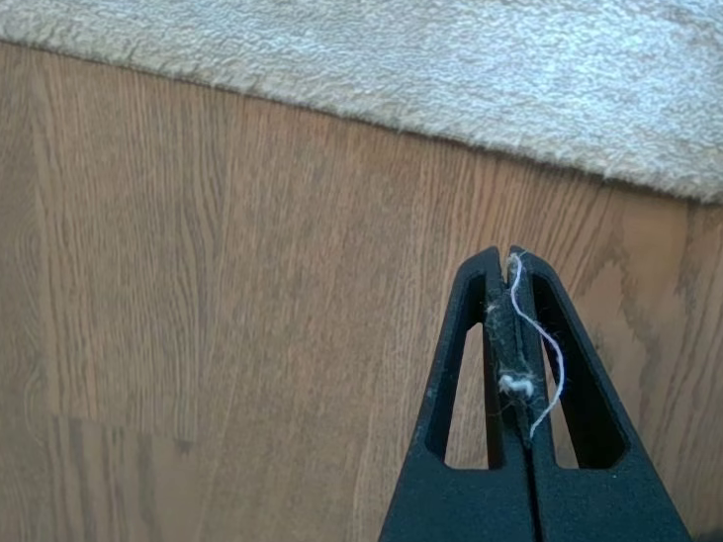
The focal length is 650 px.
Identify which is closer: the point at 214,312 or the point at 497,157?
the point at 497,157

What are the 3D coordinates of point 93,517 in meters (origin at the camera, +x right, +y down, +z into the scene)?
(-0.234, 0.218, 0.592)

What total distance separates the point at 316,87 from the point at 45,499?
440 mm

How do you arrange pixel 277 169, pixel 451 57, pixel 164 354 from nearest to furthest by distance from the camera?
pixel 451 57
pixel 277 169
pixel 164 354

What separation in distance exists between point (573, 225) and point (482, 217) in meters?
0.06

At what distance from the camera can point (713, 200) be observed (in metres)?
0.38

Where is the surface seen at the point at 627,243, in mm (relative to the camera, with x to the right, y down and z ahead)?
(184, -19, 429)

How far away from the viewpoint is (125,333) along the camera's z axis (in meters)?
0.52

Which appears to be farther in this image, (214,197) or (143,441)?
(143,441)

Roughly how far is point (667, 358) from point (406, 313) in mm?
197

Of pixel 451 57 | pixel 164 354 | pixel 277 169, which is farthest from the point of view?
pixel 164 354

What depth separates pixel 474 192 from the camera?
43.5cm

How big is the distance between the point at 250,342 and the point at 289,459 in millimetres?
109

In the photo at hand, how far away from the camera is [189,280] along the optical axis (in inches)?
19.32

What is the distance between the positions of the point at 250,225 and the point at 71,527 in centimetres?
34.4

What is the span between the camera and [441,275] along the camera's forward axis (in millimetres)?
458

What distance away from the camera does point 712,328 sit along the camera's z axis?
43.8cm

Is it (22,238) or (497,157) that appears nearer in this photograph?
(497,157)

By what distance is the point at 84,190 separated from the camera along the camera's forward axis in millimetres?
479

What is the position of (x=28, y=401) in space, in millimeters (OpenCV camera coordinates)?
(-268, 106, 556)

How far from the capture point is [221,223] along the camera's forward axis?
470 mm

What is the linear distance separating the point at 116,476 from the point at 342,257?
288mm

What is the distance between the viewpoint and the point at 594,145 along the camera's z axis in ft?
1.22
